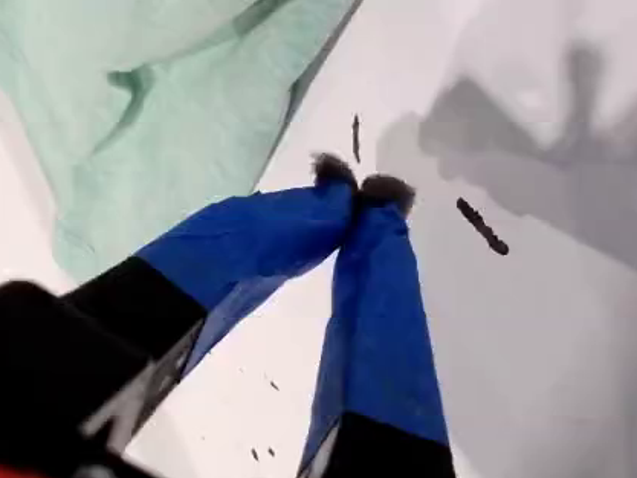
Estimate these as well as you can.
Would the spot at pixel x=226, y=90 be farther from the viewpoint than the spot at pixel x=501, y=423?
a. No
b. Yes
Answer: b.
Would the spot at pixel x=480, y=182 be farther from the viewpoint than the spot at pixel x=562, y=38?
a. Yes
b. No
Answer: a.
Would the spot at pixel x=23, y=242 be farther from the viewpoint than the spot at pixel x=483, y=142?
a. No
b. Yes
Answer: b.
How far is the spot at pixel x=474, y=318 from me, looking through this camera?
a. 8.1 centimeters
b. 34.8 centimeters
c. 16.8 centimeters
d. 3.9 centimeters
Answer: c.
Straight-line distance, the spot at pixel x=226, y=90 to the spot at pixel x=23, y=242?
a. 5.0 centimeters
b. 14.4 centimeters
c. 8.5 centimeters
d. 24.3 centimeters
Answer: d.
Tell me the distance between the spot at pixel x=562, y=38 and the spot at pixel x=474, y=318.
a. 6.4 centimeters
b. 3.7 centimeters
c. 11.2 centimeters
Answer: a.
